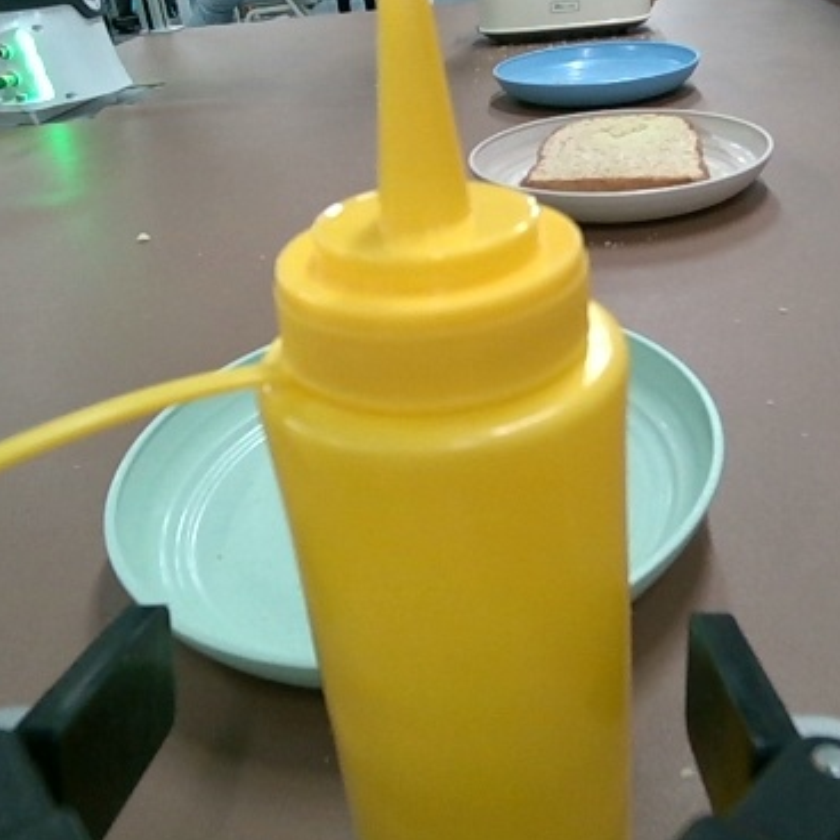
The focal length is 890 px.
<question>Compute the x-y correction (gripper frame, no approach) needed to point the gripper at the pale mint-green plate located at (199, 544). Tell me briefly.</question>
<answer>It's 8.3 centimeters left and 2.9 centimeters down.</answer>
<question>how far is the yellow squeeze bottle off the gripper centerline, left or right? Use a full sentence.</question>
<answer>The left/right displacement of the yellow squeeze bottle relative to the tool tip is 0.5 centimeters right.</answer>
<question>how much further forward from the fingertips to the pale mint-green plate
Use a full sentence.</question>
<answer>Only counting the approach direction, the pale mint-green plate is forward of the fingertip plane by 11.6 centimeters.</answer>
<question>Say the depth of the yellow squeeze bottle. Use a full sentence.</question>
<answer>The distance between the lens and the yellow squeeze bottle is 9.2 centimeters.</answer>
